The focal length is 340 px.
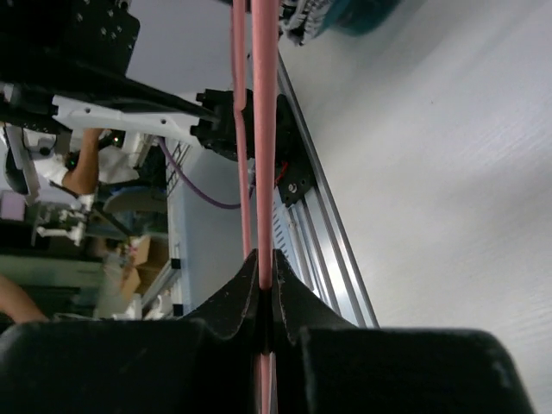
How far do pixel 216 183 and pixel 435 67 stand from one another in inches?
20.18

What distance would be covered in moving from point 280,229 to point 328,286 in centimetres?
13.2

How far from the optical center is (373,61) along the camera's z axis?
417mm

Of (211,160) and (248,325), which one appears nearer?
(248,325)

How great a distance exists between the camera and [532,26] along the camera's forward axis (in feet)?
0.896

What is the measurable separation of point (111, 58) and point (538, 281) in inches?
13.14

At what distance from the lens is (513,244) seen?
10.17 inches

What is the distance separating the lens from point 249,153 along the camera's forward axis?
19.14 inches

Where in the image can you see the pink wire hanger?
(264, 129)

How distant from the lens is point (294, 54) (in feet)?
1.896

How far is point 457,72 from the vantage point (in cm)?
32.1

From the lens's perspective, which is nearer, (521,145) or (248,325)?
(248,325)

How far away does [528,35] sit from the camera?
27.5cm

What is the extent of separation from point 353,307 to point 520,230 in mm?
185

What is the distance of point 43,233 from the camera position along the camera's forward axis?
300.6cm

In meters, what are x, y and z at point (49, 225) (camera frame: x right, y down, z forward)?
(-2.039, 0.140, 3.013)

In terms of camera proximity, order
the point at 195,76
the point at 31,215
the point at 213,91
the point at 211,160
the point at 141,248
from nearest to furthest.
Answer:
1. the point at 213,91
2. the point at 195,76
3. the point at 211,160
4. the point at 141,248
5. the point at 31,215

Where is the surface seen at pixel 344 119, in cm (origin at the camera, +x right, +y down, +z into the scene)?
(9.1, -11.9, 44.5)
